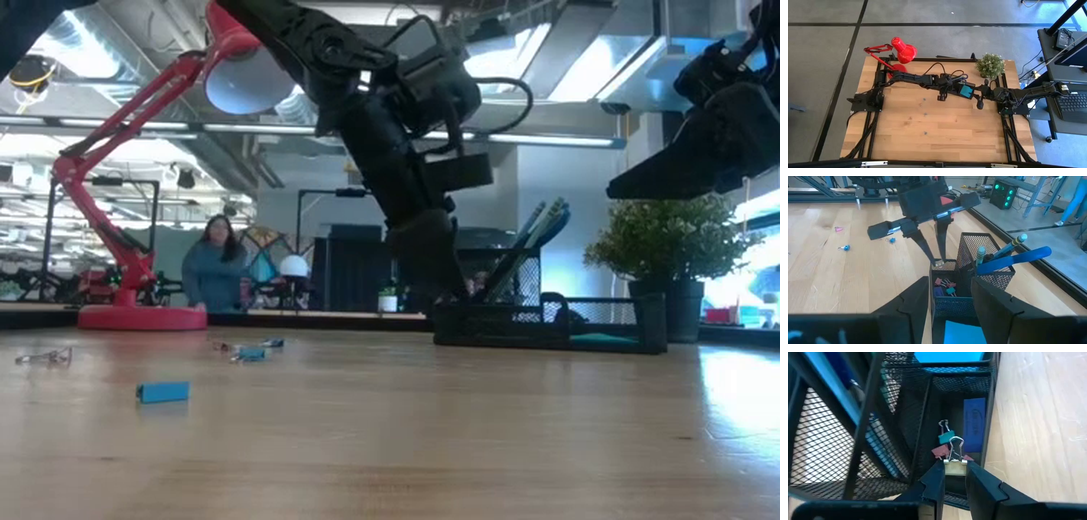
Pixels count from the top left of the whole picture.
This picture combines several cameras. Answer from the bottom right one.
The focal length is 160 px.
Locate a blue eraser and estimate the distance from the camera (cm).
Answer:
[974,423], 15.9 cm

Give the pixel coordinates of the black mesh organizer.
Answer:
(908, 422)

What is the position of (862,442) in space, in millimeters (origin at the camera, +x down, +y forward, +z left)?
(3, 88, 40)

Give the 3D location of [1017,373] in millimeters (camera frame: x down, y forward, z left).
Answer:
(-60, 157, -77)

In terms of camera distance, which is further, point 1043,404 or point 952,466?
point 1043,404

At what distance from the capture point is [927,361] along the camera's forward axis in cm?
18.6

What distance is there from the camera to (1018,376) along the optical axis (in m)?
0.156

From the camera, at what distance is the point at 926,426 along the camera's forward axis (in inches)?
6.35

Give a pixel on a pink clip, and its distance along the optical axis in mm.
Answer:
(939,451), 166 mm

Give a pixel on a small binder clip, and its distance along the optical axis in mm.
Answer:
(955, 466), 103 mm

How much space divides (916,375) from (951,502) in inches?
4.70

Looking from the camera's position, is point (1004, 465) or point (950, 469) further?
point (1004, 465)

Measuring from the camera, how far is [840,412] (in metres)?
0.112

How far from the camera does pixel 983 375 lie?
0.460ft

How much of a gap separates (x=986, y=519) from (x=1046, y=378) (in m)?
0.144

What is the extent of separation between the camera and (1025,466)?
138 millimetres

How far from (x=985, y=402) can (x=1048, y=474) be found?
0.273ft

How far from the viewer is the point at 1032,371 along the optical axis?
15.3 cm

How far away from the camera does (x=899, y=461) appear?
0.138m

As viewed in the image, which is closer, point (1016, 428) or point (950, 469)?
point (950, 469)

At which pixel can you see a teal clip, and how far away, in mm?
[946, 436], 167 mm

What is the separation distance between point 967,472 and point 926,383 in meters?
0.103
